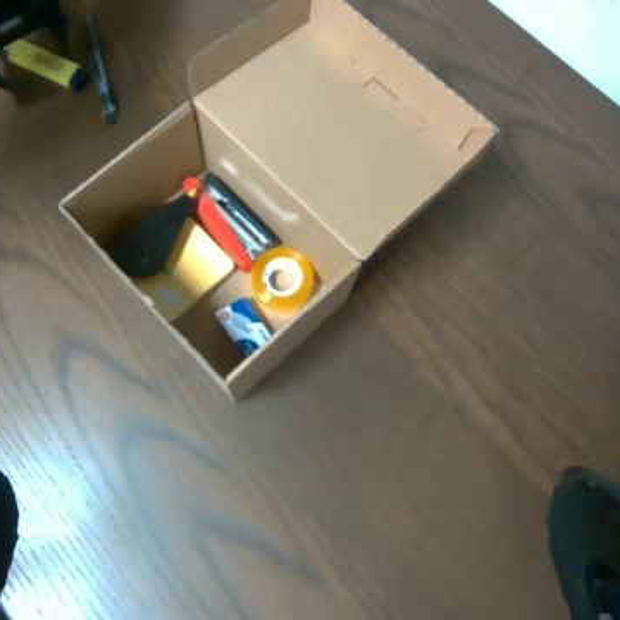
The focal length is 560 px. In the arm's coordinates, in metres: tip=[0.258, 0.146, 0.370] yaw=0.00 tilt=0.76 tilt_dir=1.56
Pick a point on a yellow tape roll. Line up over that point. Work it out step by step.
Yellow tape roll: pixel (285, 276)
Where the gripper would land: (271, 501)
Error right in the image ≈ 0.011 m
Error up in the image ≈ 0.190 m
Image right, in the arm's axes = (cos(yaw), sin(yaw)) = (cos(0.00), sin(0.00)) = (1.000, 0.000)
Image up, in the arm's axes = (-sin(yaw), cos(yaw)) = (0.000, 1.000)
Move = error right · image right + error up · image up = 0.011 · (1.000, 0.000) + 0.190 · (0.000, 1.000) = (0.011, 0.190) m
Goal = tip + move = (0.258, 0.146) + (0.011, 0.190) = (0.269, 0.336) m
Length of the move = √(0.011² + 0.190²) = 0.190 m
Already lined up (within 0.02 m)? 0.190 ≥ 0.02, so no
